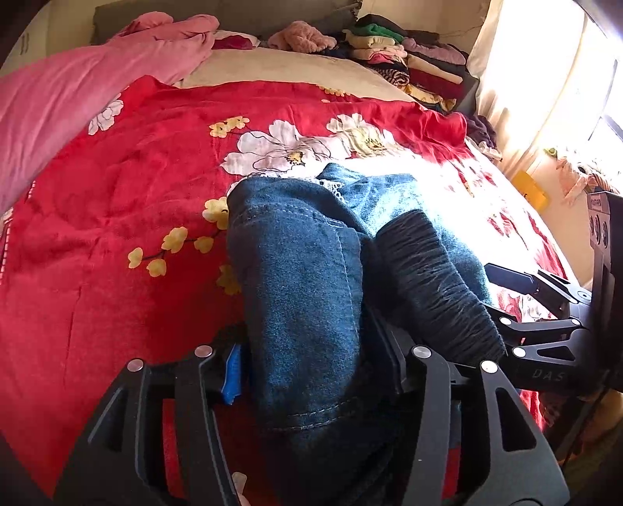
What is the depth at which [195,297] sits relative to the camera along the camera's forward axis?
0.132 metres

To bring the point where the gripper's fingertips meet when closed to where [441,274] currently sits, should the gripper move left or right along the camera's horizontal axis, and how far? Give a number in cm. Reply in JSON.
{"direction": "right", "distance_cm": 6.1}

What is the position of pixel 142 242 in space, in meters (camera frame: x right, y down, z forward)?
(-0.124, -0.005, 0.145)

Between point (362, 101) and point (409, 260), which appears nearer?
point (409, 260)

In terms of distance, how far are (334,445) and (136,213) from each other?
0.205 meters

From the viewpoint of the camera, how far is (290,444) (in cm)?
6.4

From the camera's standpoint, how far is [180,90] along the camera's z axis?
1.095 ft

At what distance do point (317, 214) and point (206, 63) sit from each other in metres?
0.979

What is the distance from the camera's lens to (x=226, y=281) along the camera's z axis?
0.143 meters

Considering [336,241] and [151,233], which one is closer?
[336,241]

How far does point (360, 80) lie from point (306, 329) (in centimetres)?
100.5

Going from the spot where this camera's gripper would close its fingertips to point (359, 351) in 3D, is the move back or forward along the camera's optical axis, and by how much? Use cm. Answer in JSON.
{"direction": "back", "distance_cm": 4.4}

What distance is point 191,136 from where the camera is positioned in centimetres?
20.9

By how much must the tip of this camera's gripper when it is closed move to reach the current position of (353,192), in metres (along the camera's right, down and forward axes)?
(0.033, -0.077, 0.049)

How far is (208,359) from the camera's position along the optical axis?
0.239 feet

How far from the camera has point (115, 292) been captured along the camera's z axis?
0.392 ft

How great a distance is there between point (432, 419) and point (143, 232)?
198 millimetres

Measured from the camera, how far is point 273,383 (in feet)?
0.245

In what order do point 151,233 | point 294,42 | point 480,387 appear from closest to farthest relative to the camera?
1. point 480,387
2. point 151,233
3. point 294,42

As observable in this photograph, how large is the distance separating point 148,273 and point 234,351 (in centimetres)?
9.8

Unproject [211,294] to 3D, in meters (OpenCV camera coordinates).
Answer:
(-0.061, 0.028, 0.136)

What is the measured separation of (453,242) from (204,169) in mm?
227

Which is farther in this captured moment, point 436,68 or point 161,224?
point 436,68

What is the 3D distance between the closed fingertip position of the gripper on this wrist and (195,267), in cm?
8.0

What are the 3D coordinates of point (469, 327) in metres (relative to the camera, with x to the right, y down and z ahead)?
(0.070, 0.035, 0.084)

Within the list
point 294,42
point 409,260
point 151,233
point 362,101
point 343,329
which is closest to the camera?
point 343,329

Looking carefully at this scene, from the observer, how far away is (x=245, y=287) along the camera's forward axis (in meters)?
0.097
